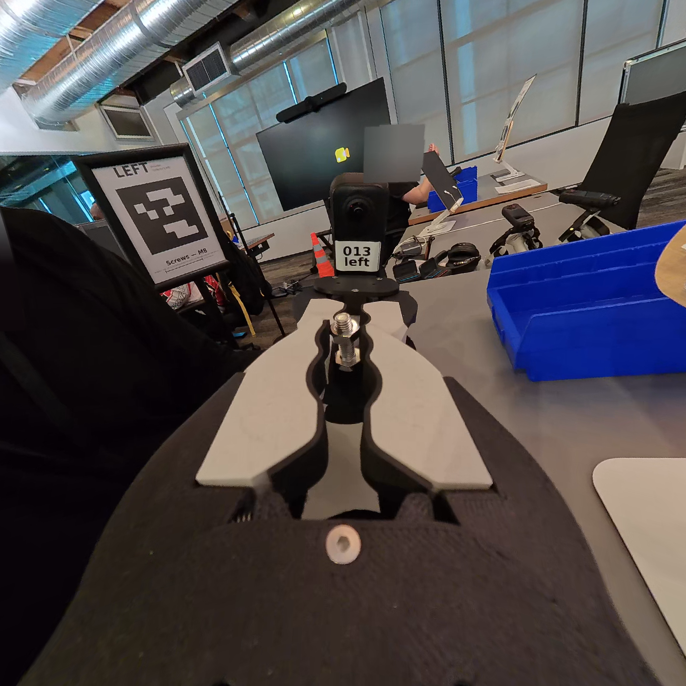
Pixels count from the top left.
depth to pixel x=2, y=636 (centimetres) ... 21
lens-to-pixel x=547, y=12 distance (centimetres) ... 335
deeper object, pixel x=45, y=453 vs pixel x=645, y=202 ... pixel x=645, y=202
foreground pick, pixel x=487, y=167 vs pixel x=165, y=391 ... pixel x=165, y=391
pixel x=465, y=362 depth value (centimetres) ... 43
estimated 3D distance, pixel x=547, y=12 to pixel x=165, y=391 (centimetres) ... 556
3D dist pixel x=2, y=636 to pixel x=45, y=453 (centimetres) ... 12
